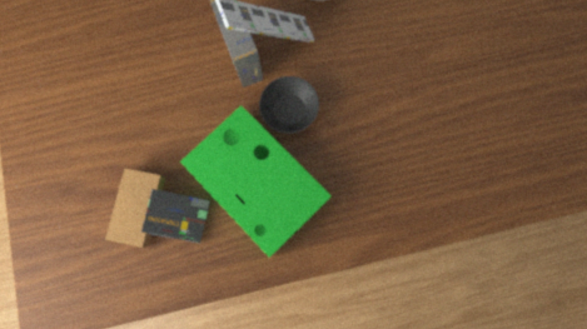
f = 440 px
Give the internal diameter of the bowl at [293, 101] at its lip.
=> 9.9 cm.
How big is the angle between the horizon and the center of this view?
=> 81°.
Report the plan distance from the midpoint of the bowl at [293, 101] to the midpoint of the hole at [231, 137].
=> 11.2 cm.
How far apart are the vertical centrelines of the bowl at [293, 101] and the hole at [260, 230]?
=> 21.6 cm.
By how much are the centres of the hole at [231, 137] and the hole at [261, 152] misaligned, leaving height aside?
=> 5.7 cm.
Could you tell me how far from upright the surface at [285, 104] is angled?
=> 90°.
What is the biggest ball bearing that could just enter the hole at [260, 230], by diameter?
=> 1.9 cm.
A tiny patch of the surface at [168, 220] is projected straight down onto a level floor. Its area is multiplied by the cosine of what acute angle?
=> 20°.
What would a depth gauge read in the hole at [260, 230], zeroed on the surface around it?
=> 0.6 cm.
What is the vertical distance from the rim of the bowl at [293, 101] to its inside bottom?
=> 3.1 cm.
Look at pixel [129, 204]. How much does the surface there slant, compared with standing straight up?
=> 90°.
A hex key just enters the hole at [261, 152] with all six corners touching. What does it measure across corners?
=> 2.7 cm.
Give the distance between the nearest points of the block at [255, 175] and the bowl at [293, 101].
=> 1.0 cm.
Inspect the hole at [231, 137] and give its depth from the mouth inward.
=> 0.6 cm.
